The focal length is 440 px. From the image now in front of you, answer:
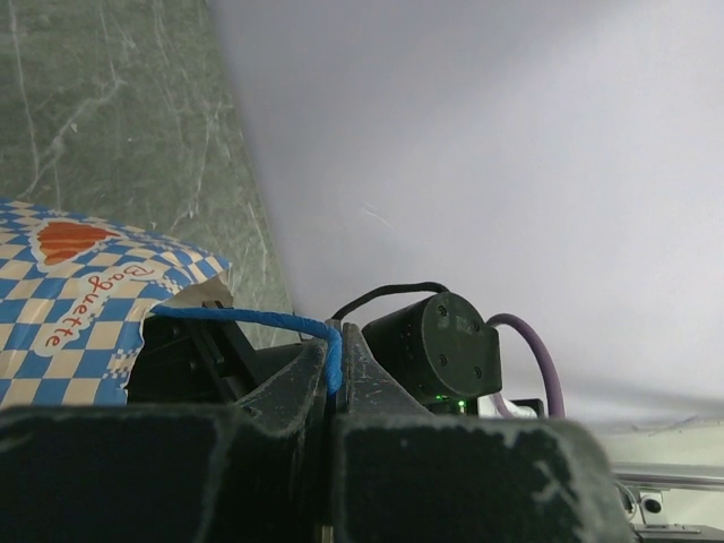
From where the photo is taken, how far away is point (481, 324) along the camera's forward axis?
25.1 cm

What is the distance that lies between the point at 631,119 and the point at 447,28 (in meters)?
0.318

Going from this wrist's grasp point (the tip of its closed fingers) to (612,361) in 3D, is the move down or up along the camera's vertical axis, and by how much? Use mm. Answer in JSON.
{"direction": "down", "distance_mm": 144}

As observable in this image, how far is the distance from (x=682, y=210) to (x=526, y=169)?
250 mm

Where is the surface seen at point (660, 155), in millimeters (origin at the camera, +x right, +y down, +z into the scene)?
(462, -184, 676)

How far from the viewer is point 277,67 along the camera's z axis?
2.636 feet

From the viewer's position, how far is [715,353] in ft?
2.527

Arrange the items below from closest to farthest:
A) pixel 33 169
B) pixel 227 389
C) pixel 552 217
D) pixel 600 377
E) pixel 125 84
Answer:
pixel 227 389, pixel 33 169, pixel 125 84, pixel 552 217, pixel 600 377

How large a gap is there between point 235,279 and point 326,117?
336 mm

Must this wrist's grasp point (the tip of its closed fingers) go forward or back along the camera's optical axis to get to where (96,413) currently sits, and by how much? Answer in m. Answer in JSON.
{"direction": "back", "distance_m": 0.114}

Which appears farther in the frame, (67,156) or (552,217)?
(552,217)

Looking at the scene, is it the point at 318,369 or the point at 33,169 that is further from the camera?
the point at 33,169

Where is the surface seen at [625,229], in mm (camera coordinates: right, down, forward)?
(437, -75, 727)

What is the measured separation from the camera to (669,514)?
78.2cm

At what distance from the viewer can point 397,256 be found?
2.810ft

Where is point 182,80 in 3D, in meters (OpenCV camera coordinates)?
(-0.279, -0.304, 0.688)

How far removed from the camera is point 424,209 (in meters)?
0.809

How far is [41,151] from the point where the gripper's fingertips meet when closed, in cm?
49.7

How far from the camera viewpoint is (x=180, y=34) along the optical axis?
2.284 feet

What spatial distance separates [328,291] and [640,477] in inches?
26.94

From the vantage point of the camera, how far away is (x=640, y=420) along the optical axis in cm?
86.1

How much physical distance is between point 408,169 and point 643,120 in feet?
1.210

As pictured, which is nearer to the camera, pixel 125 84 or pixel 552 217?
pixel 125 84

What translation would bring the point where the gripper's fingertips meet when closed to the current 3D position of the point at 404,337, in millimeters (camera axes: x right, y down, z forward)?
(21, 14, 80)

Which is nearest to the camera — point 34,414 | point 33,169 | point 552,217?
point 34,414

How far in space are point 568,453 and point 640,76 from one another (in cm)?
79.4

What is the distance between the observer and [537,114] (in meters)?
0.704
